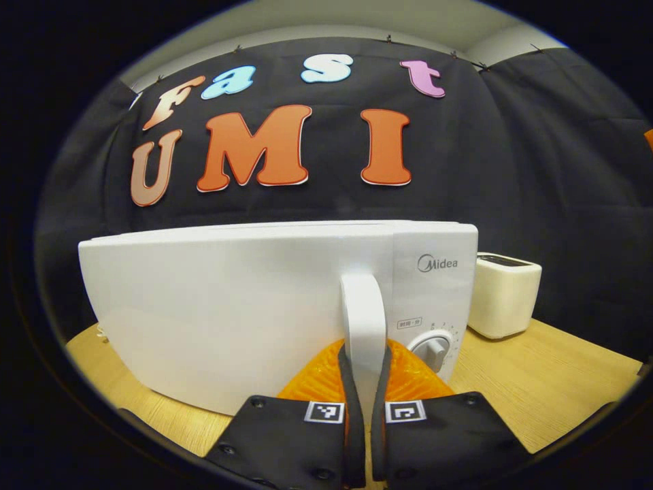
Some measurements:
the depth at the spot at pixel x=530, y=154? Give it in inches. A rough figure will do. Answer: 21 in
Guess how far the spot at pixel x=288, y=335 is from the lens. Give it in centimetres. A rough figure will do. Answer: 14 cm
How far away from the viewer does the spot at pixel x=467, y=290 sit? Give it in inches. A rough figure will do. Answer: 6 in
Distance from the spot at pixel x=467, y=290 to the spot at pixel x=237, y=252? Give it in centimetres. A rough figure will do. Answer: 18 cm
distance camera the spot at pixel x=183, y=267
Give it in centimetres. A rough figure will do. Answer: 13 cm
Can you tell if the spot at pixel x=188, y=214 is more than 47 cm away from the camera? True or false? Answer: true
